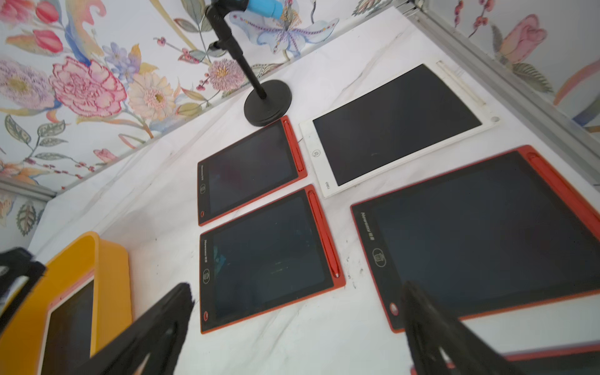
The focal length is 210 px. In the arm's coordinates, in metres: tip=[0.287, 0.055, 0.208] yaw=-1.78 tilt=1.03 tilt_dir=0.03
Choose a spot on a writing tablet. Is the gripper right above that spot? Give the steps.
Writing tablet: pixel (259, 164)
Where the gripper would land: (354, 306)
Error right in the image ≈ -0.147 m
Error up in the image ≈ 0.219 m
Image right, in the arm's axes = (cos(yaw), sin(yaw)) = (cos(-1.78), sin(-1.78)) = (-0.208, -0.978)
Image up, in the arm's axes = (-sin(yaw), cos(yaw)) = (0.978, -0.208)
Move = error right * image right + error up * image up = -0.147 * (-0.208, -0.978) + 0.219 * (0.978, -0.208) = (0.245, 0.098) m
New position = tip + move = (0.287, 0.055) + (0.245, 0.098) = (0.532, 0.153) m
Length of the move = sqrt(0.245^2 + 0.098^2) = 0.264 m
Lined up (within 0.02 m)? 0.264 >= 0.02, so no
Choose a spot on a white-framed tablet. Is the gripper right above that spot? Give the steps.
White-framed tablet: pixel (357, 138)
Where the gripper would land: (354, 306)
Error right in the image ≈ 0.036 m
Error up in the image ≈ 0.225 m
Image right, in the arm's axes = (cos(yaw), sin(yaw)) = (cos(-1.78), sin(-1.78)) = (-0.208, -0.978)
Image up, in the arm's axes = (-sin(yaw), cos(yaw)) = (0.978, -0.208)
Move = error right * image right + error up * image up = 0.036 * (-0.208, -0.978) + 0.225 * (0.978, -0.208) = (0.213, -0.082) m
New position = tip + move = (0.287, 0.055) + (0.213, -0.082) = (0.500, -0.027) m
Length of the move = sqrt(0.213^2 + (-0.082)^2) = 0.228 m
Lined up (within 0.02 m)? 0.228 >= 0.02, so no
